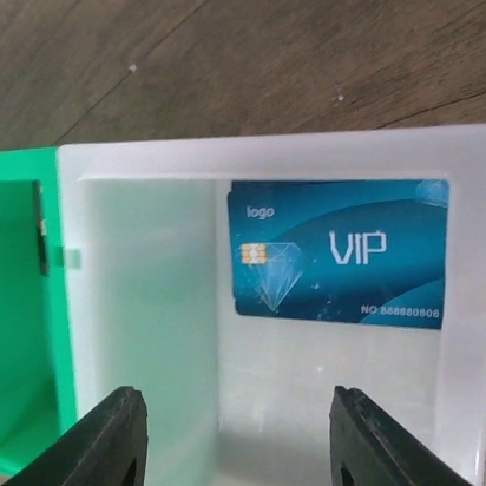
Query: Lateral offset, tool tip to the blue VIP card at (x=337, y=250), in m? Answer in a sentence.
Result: The left-right offset of the blue VIP card at (x=337, y=250) with respect to the end effector is 0.038 meters to the right.
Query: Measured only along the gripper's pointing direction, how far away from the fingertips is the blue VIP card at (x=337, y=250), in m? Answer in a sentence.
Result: Looking down the gripper's axis, the fingertips are behind the blue VIP card at (x=337, y=250) by 0.089 meters.
